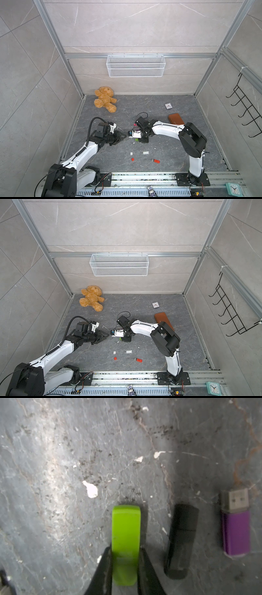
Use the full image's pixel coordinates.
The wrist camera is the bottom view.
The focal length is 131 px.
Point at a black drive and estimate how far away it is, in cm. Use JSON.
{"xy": [181, 538], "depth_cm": 9.1}
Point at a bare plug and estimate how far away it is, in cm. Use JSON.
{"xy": [236, 531], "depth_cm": 9.3}
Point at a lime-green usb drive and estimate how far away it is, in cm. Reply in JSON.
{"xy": [125, 534], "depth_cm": 8.6}
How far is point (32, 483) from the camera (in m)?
0.09
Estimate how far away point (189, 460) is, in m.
0.09
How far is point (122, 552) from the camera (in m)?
0.09
